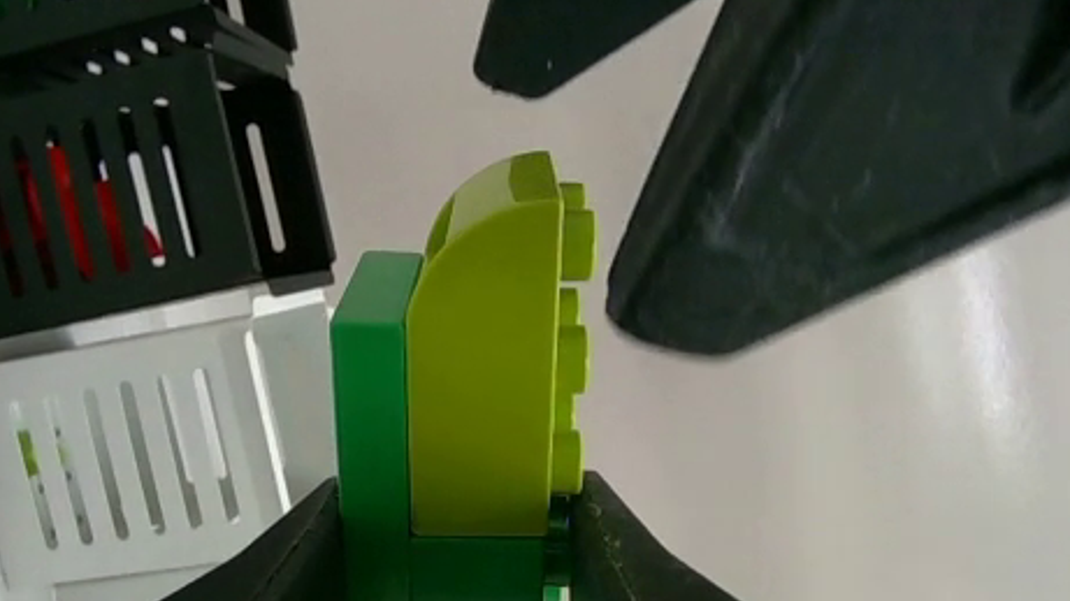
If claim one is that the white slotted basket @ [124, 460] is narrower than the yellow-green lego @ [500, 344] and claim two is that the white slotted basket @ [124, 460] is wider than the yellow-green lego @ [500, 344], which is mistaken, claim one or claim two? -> Claim one.
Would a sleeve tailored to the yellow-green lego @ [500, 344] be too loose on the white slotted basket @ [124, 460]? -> No.
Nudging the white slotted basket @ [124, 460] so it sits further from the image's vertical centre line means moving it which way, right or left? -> Left.
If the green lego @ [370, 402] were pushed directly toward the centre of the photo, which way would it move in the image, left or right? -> Right.
